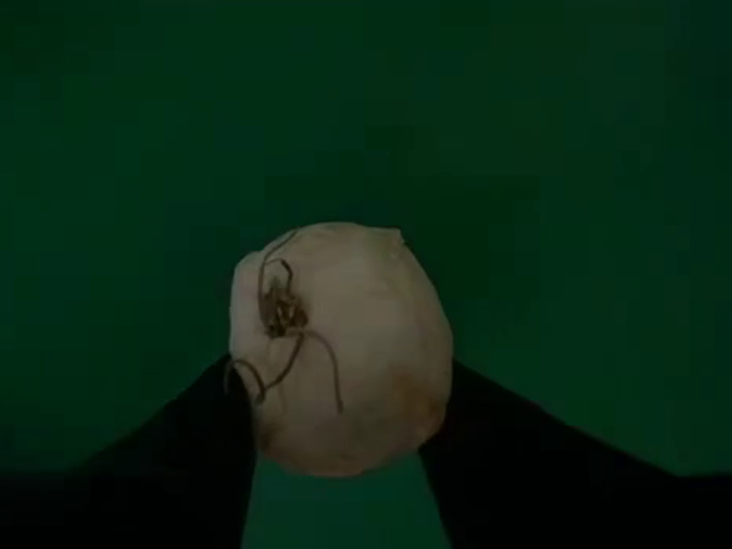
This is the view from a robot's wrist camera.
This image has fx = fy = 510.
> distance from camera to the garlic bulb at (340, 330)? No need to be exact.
approximately 3 in
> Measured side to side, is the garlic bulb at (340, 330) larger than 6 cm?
no
